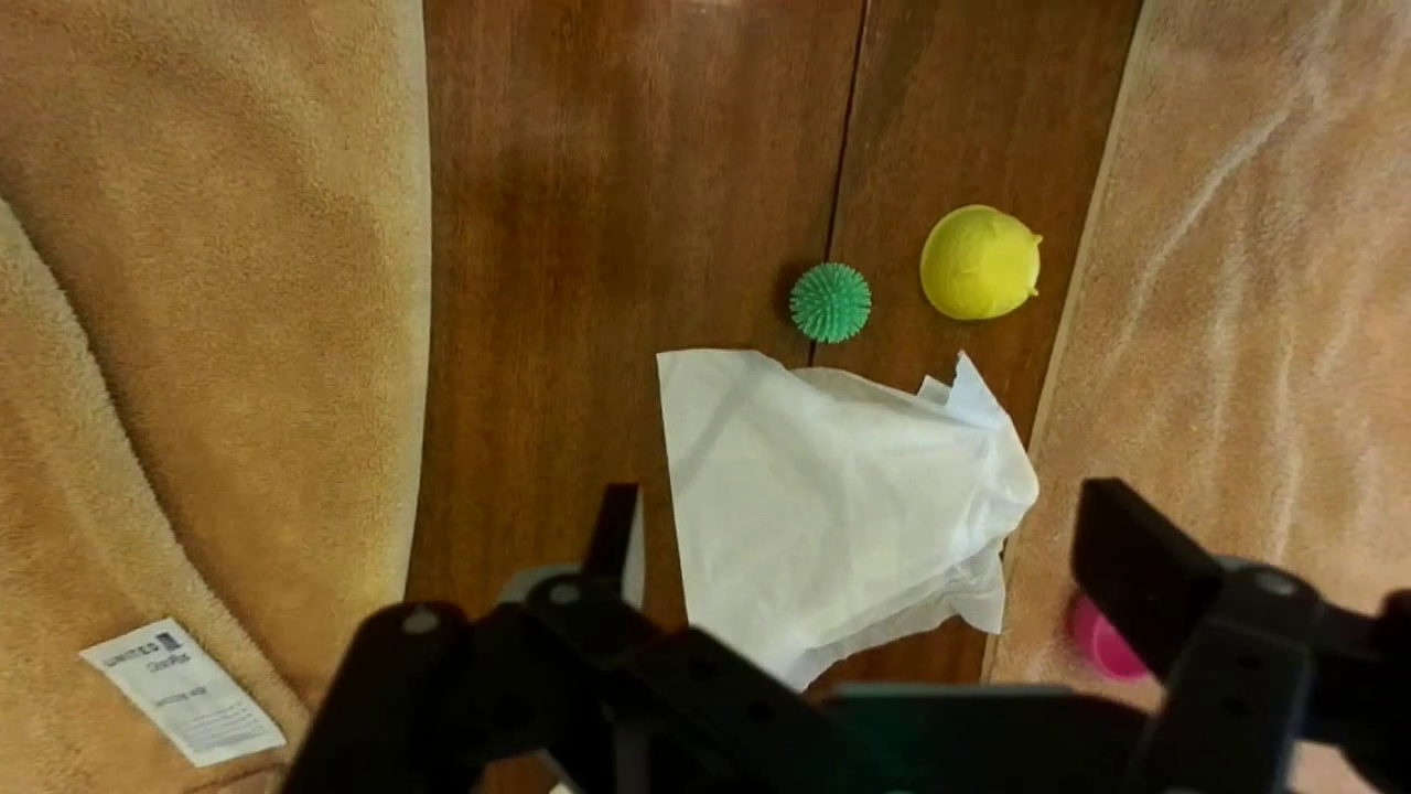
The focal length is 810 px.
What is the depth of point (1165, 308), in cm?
45.8
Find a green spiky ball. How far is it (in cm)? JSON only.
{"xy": [829, 301], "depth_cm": 38.7}
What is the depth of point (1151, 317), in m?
0.457
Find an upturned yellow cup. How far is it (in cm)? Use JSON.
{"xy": [980, 261], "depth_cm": 39.6}
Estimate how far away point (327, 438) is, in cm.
37.6
